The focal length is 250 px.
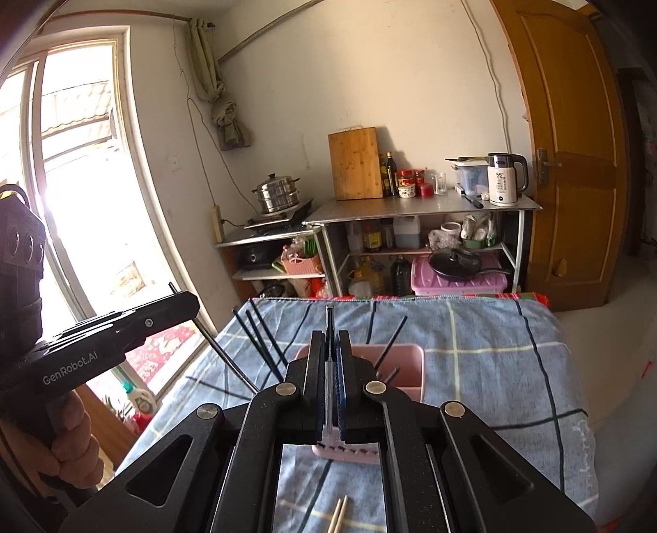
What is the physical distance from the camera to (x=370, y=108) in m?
1.27

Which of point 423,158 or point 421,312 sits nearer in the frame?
point 421,312

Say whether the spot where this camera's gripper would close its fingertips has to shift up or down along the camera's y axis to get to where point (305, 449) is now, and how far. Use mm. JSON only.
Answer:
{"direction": "down", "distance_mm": 216}

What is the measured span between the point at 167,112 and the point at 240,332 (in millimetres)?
1419

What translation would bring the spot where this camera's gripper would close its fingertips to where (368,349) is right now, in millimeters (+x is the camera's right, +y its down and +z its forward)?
(48, 51, 158)

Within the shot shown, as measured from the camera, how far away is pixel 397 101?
1.20 metres

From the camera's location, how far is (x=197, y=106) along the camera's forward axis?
1237 millimetres

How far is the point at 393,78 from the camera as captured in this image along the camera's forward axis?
44.07 inches

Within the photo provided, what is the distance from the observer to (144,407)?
930 mm

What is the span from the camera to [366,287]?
159.6cm

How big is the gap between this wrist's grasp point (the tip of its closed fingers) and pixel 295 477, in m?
0.28

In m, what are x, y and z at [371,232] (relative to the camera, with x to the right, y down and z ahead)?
(0.278, -0.265, 1.528)

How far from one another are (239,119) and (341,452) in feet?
6.47

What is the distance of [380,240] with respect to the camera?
1.54m

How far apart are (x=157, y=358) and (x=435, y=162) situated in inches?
95.32

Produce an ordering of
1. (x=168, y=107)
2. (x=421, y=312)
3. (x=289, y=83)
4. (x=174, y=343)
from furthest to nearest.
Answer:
(x=174, y=343) > (x=289, y=83) > (x=168, y=107) > (x=421, y=312)

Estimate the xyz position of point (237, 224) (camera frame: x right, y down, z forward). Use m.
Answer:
(-0.633, -0.357, 1.690)

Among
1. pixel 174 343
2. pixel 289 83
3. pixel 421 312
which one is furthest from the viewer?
pixel 174 343

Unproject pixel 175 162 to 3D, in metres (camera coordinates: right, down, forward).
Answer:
(-0.894, -0.669, 1.188)

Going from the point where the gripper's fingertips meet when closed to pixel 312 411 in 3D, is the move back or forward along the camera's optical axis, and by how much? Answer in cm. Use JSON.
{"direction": "back", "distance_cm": 5.7}

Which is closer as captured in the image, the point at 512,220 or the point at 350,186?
the point at 512,220

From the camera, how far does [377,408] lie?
73 mm

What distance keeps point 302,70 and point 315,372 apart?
1796 mm

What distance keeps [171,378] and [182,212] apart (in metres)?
1.01

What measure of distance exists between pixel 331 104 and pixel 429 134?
634 mm

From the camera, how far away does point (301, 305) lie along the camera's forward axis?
0.63m

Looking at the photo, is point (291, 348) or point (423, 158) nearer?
point (291, 348)
